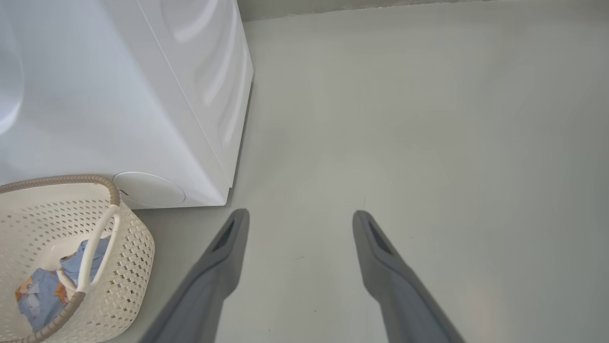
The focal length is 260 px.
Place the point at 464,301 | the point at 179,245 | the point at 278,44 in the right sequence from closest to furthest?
the point at 464,301
the point at 179,245
the point at 278,44

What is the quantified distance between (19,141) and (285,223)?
36.7 cm

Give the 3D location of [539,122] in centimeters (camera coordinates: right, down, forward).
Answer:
(42.1, -8.8, 47.5)

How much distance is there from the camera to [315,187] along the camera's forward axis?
0.445 m

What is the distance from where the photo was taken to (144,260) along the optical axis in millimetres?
366

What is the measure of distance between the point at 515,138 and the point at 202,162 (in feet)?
1.699

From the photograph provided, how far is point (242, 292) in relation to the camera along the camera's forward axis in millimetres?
354

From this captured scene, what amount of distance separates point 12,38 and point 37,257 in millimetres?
407

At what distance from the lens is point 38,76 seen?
0.227 metres

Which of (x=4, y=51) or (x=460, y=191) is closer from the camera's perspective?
(x=4, y=51)

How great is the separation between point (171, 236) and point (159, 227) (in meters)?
0.033

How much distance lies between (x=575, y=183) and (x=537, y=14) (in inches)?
22.60

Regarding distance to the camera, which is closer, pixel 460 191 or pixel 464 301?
pixel 464 301

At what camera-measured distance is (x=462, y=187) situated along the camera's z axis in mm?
415

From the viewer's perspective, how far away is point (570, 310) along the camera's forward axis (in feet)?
0.980

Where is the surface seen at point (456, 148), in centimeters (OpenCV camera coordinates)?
(26.2, -4.0, 46.2)

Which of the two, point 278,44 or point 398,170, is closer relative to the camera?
point 398,170

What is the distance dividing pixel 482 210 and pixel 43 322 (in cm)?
66.7

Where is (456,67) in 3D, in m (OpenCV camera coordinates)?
(0.338, -0.233, 0.596)

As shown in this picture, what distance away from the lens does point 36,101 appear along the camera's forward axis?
0.250 meters

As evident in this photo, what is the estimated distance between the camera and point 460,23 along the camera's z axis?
27.72 inches

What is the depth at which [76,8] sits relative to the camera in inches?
7.20

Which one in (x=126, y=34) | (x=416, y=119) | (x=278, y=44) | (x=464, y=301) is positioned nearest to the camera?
(x=126, y=34)
